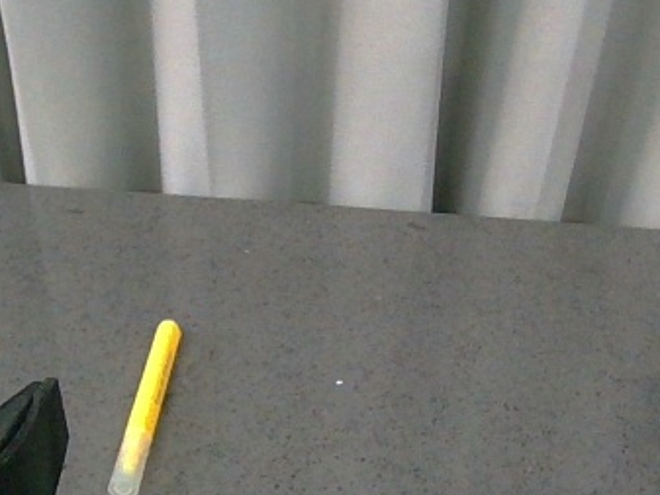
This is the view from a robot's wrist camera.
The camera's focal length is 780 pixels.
**Give an estimate of the distance between the spot at pixel (474, 243) and the spot at pixel (596, 225). Use cm. Leave out the unit.**
11.9

**What's nearer the camera in this picture, the spot at pixel (46, 439) or the spot at pixel (596, 225)?**
spot at pixel (46, 439)

**So how far away from us is the spot at pixel (545, 450) in this picture in cm? Leave out the unit.**
44.7

**Give me the depth of the spot at pixel (296, 59). Use cm. Leave out the unit.**
64.1

**the depth at the spot at pixel (151, 251) in cm? Leave out the unit.**
60.2

**How far off is the spot at pixel (474, 243) from whoever took this picture in cm? Leave out the unit.**
64.7

**Can you tell how far the spot at pixel (106, 224) is from the camera in cm? Leave out the unit.**
63.3

